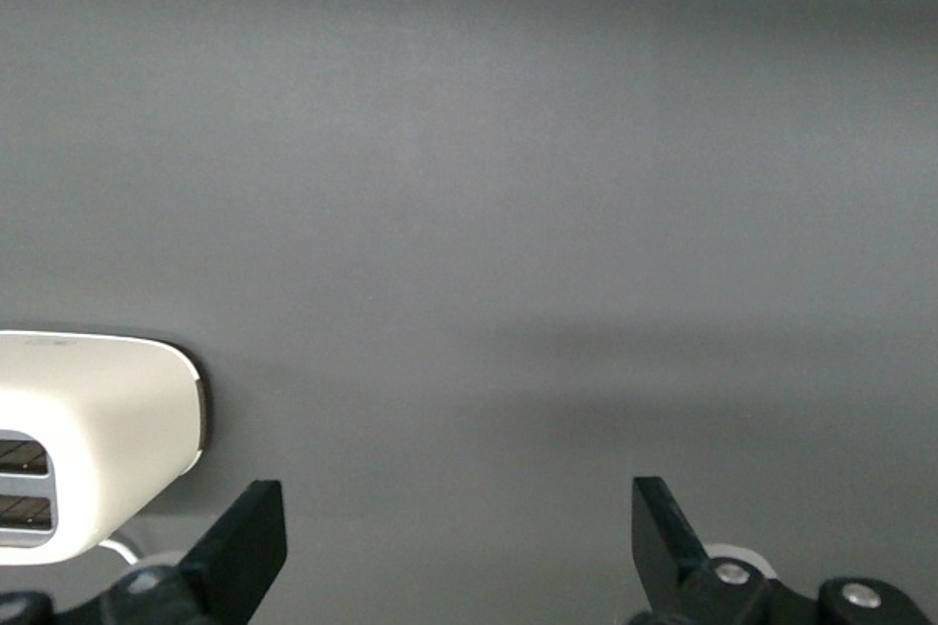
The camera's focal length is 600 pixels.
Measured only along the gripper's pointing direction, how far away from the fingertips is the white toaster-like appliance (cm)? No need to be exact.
26
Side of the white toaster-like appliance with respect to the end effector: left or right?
left
